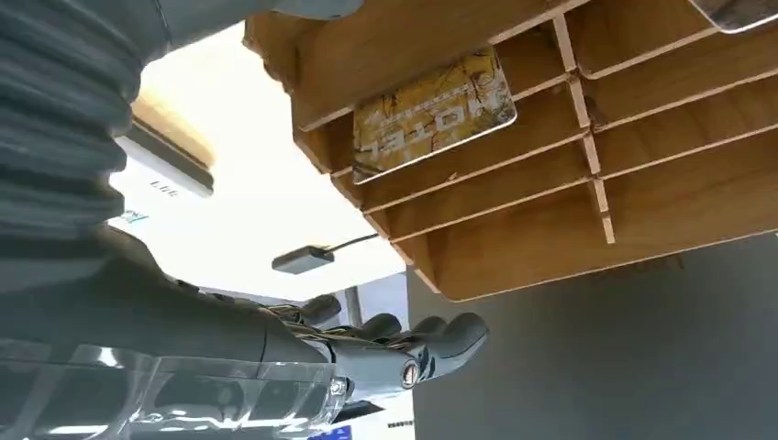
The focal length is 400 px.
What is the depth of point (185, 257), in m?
0.487
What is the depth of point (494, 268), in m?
0.231
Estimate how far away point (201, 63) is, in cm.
22.4
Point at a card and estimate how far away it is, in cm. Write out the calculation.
Position in the image: (430, 115)
Edges: (353, 144), (506, 82)
Apparent size = sqrt((506 - 353)^2 + (144 - 82)^2) = 165 px
True size ≈ 5.4 cm
Depth = focal length * true size / apparent size = 400 * 5.4 / 165 = 13.1 cm
